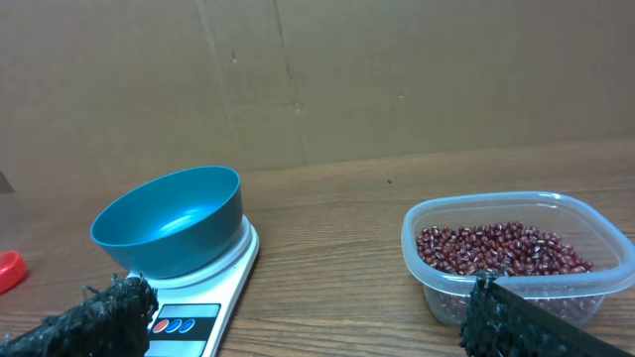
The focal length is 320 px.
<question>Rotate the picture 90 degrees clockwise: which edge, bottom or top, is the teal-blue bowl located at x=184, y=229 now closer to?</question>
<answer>top</answer>
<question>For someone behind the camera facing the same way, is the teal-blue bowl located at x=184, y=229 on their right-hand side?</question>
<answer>no</answer>
